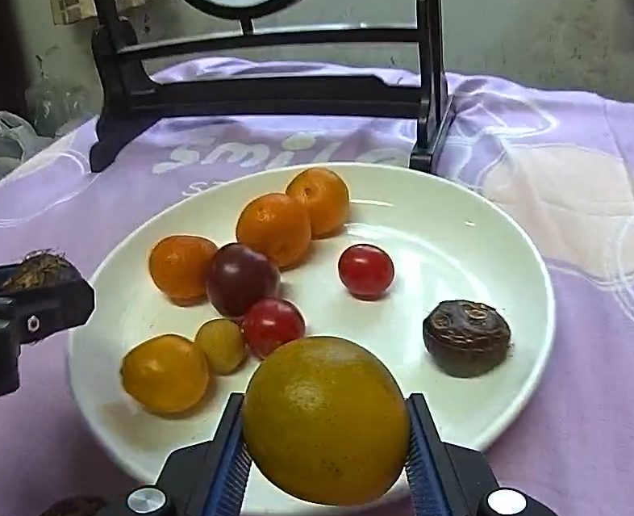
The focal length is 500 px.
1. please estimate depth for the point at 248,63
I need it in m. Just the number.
0.671
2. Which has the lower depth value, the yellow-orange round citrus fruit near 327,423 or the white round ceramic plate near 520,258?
yellow-orange round citrus fruit
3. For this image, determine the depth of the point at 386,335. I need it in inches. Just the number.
10.0
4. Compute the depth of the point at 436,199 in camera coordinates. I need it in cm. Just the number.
31.3
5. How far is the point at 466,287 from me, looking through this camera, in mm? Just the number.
270
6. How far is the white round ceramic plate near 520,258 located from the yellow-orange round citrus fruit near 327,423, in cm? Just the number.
19.4
